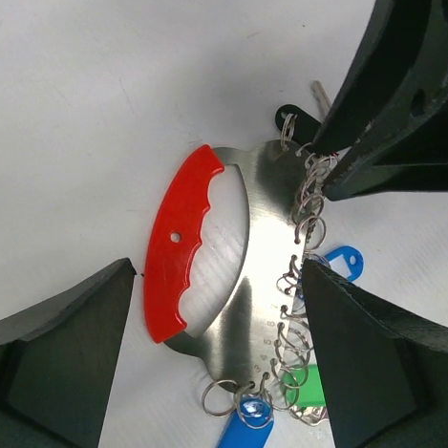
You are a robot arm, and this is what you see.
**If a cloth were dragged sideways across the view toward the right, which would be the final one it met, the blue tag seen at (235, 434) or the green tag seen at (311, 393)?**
The green tag

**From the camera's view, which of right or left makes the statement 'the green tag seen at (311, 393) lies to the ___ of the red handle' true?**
Right

